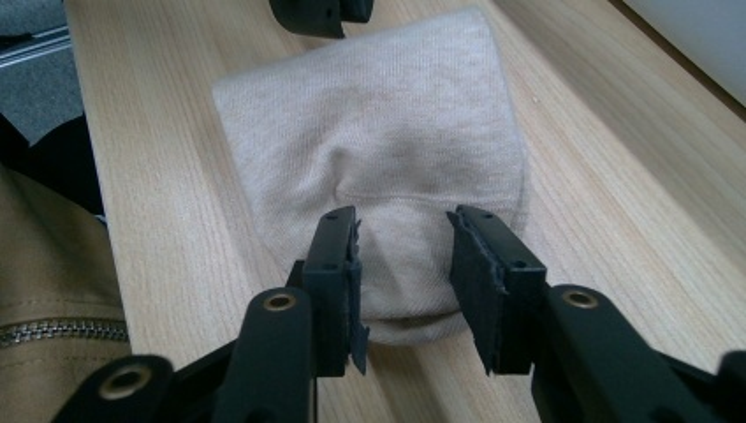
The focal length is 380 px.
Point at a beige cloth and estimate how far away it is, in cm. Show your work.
Position in the image: (368, 124)
Endpoints: (345, 42), (439, 335)
Span in pixels = √((439 - 345)² + (335 - 42)²) = 308 px
True span ≈ 9.0 cm
Distance from the camera = focal length · true span / span in pixels = 380 · 9.0 / 308 = 11.1 cm
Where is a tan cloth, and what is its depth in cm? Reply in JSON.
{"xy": [58, 277], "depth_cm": 14.9}
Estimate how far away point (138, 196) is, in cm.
13.4
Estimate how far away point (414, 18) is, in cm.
16.7
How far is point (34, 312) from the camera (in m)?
0.136
